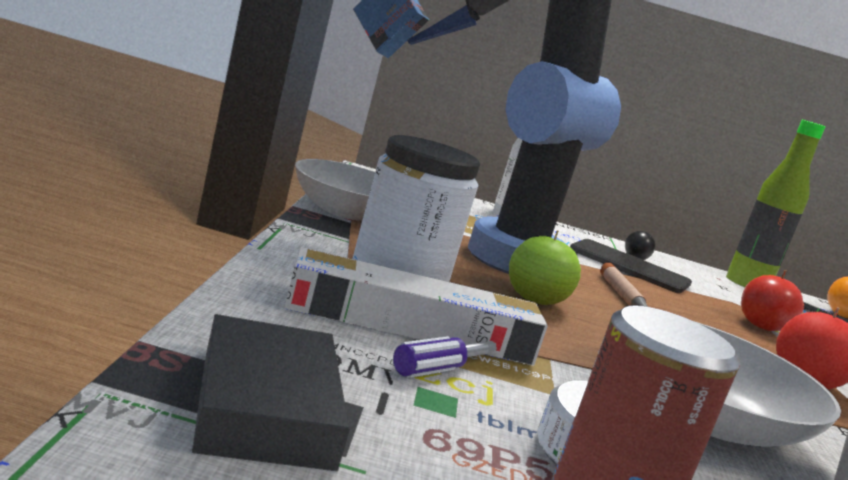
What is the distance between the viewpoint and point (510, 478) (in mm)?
468

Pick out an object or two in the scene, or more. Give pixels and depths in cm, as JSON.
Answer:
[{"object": "box", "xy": [390, 22], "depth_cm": 103.2}, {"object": "bottle", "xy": [776, 211], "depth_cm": 106.3}]

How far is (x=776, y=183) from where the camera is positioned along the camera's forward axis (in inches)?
41.89

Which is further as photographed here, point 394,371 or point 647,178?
point 647,178

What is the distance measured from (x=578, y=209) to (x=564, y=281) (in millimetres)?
652

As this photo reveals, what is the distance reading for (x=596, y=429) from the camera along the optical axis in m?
0.406

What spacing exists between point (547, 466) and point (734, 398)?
0.824ft

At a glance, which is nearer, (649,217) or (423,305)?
(423,305)

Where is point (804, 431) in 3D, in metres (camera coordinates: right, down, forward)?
(0.259, 0.131, 0.551)

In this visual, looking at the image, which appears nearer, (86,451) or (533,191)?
(86,451)

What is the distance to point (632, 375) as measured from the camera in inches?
15.37

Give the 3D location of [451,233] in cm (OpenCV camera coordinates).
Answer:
(2.3, -0.5, 67.0)

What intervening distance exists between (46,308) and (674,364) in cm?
171.1

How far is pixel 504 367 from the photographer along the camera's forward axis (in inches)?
24.33

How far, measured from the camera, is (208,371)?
43.5 cm

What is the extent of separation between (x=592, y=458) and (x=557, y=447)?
3.41 inches

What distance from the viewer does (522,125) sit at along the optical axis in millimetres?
830

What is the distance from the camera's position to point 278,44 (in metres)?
2.409
